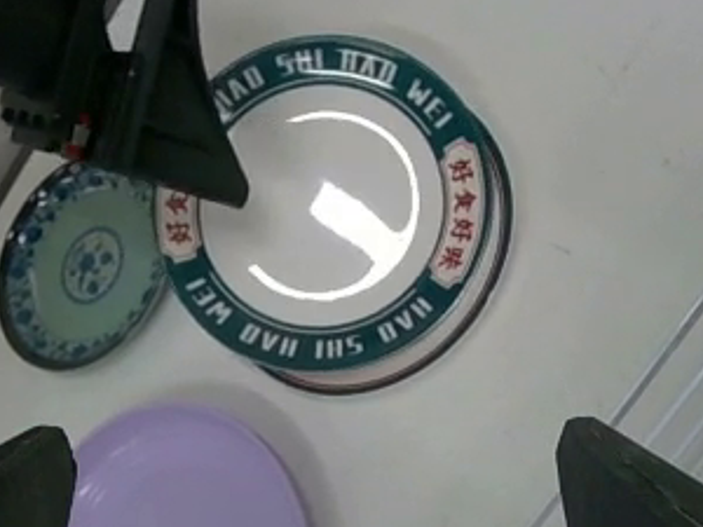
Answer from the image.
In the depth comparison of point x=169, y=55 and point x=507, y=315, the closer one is point x=169, y=55.
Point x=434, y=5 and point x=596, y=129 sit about 13.3 centimeters from each other.
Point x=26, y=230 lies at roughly 63.6 centimeters from the camera.
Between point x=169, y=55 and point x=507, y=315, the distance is 20.4 centimeters.
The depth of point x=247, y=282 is 53.8 centimeters.
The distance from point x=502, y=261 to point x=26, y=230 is 34.1 centimeters.
